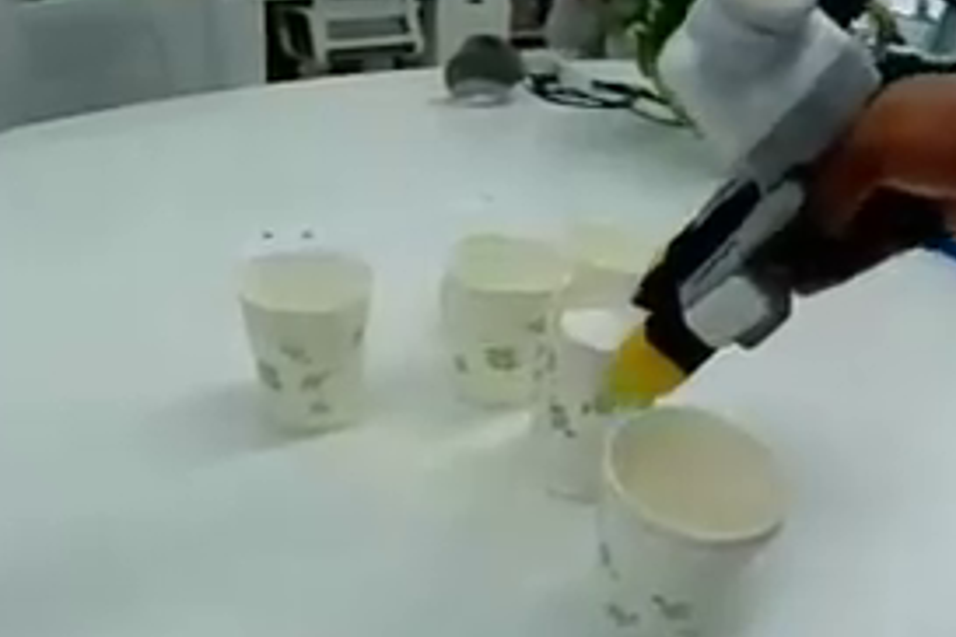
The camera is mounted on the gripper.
**Question:** Is the lone cup at x=688, y=526 nearer the camera than the separate cup at x=306, y=330, or is it the reverse?
**Answer:** the lone cup

**Question:** Please check if the separate cup at x=306, y=330's width goes beyond 1.2 inches. True or false?
**Answer:** true

**Question:** Give an estimate of the overall length of the separate cup at x=306, y=330.
**Answer:** 4.2 inches

